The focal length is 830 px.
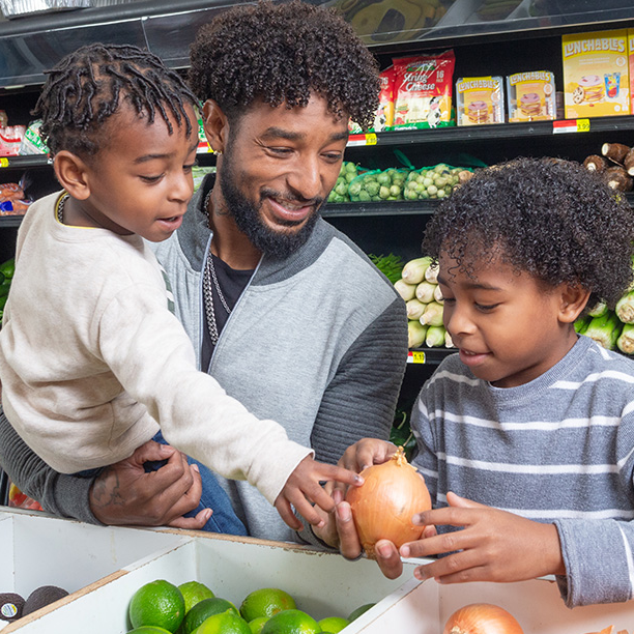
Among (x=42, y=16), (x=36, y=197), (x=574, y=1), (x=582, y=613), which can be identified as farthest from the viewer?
(x=36, y=197)

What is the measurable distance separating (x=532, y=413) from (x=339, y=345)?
47cm

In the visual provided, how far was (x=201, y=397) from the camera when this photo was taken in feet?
3.25

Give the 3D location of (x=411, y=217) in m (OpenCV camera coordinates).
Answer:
(0.42, -0.44, 3.64)

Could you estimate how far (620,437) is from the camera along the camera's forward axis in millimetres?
1228

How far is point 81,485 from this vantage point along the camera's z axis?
54.5 inches

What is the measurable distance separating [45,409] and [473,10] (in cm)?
197

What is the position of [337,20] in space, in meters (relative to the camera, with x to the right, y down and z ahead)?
(0.04, -0.58, 1.60)

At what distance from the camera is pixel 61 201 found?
1.32 m

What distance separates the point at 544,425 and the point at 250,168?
0.67m

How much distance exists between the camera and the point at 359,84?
149 cm

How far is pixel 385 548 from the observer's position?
1041mm

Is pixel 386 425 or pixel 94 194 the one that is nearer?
pixel 94 194

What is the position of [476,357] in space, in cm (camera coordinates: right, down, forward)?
(25, 6, 128)

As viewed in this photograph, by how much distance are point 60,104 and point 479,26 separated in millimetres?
1798

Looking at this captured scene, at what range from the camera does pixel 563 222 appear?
1.32 metres

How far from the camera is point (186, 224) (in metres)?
1.72

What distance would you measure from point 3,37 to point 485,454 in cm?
295

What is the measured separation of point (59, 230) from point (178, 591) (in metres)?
0.54

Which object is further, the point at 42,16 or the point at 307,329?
the point at 42,16

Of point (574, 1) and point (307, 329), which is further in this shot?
point (574, 1)

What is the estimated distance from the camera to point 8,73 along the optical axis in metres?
3.49

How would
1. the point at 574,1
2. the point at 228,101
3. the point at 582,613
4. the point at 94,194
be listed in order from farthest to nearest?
1. the point at 574,1
2. the point at 228,101
3. the point at 94,194
4. the point at 582,613
